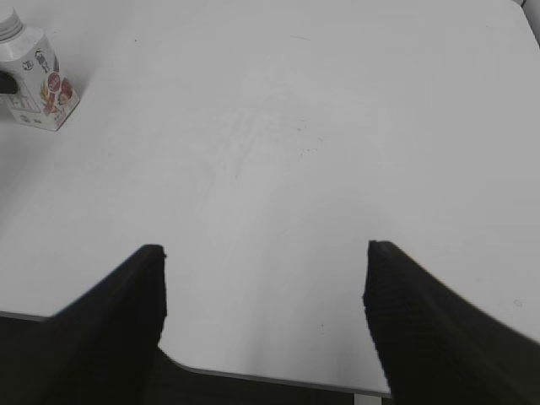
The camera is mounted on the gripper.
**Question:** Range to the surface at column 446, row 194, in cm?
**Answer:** 40.9 cm

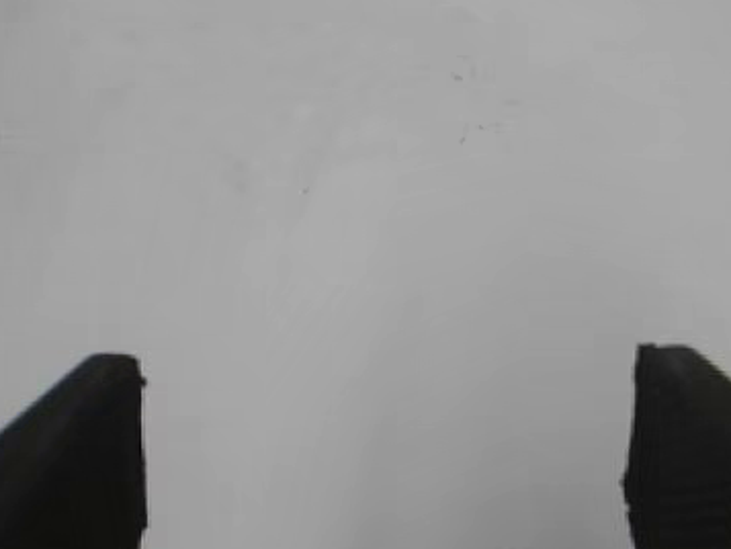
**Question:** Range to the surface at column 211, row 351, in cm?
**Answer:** 37.7 cm

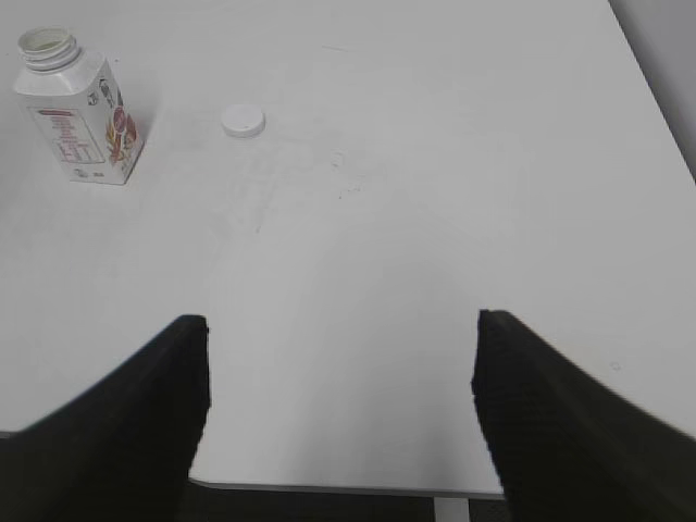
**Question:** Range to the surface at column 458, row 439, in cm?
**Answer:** 32.4 cm

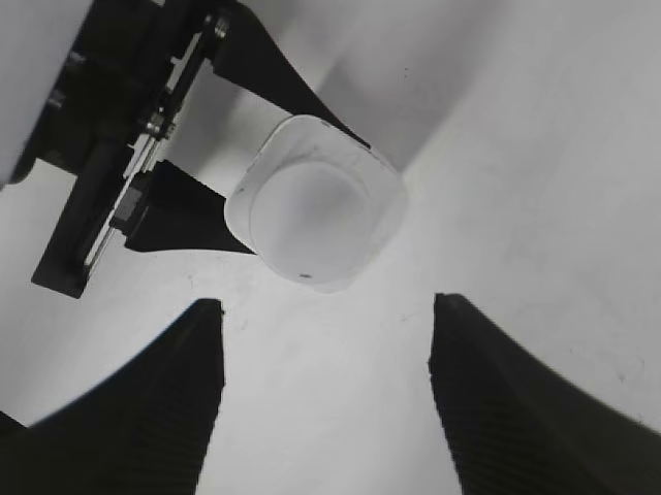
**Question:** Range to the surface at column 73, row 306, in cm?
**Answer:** 29.7 cm

